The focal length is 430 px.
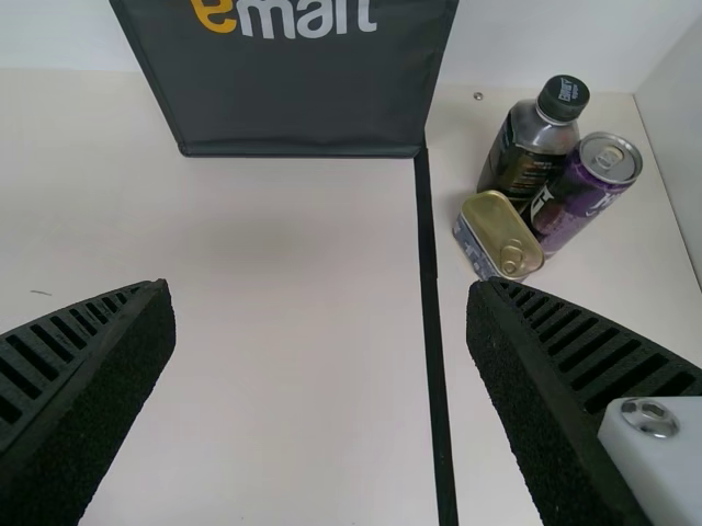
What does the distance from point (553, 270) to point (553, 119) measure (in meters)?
0.17

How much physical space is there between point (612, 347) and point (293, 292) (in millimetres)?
393

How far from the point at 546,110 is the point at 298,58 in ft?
0.74

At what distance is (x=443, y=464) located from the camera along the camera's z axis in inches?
15.45

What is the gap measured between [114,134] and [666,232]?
0.69m

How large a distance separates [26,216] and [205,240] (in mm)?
204

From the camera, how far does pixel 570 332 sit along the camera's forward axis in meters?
0.09

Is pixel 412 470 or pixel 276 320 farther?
pixel 276 320

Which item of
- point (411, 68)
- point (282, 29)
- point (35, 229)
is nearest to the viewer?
point (282, 29)

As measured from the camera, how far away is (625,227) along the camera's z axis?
513 mm

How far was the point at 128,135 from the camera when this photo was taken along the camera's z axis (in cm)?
53.1

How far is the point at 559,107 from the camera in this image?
1.214 feet

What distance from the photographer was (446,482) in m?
0.39

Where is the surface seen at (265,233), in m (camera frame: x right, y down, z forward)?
(-0.096, -0.032, 0.483)

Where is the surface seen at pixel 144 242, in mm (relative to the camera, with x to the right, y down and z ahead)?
(-228, -22, 471)

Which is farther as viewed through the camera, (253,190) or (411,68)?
(253,190)

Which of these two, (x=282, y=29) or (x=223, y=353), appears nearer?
(x=282, y=29)

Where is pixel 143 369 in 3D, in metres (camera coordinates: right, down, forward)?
(-0.047, 0.024, 0.096)

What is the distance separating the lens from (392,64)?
406 mm

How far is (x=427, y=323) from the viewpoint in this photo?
0.45m

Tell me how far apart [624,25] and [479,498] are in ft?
1.83

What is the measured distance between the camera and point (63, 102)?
548 mm

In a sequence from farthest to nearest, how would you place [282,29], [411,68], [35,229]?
[35,229] → [411,68] → [282,29]
